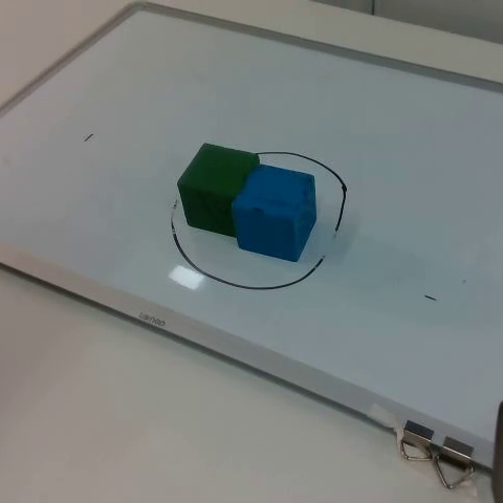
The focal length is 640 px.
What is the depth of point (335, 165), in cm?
57.1
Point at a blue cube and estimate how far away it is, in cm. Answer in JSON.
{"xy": [275, 204], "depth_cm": 46.3}
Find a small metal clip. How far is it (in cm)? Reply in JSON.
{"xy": [457, 453], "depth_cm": 38.9}
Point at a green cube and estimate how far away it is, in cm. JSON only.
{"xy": [214, 177], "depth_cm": 49.0}
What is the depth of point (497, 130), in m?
0.592
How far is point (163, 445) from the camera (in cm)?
40.6
